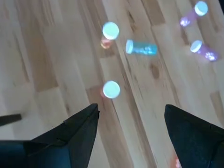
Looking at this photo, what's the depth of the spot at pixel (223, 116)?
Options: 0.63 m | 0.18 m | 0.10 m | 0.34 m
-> 0.34 m
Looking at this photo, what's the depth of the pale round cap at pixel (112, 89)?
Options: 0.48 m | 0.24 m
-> 0.24 m
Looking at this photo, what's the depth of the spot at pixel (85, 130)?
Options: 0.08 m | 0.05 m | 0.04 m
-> 0.08 m
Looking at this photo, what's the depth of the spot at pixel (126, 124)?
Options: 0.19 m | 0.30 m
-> 0.30 m
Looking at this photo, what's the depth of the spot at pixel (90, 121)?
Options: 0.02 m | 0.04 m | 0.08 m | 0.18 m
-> 0.08 m
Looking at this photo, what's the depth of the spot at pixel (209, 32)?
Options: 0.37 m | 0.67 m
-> 0.37 m
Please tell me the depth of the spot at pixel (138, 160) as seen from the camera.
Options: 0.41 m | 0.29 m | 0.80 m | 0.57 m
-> 0.29 m
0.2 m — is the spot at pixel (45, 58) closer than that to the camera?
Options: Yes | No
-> No
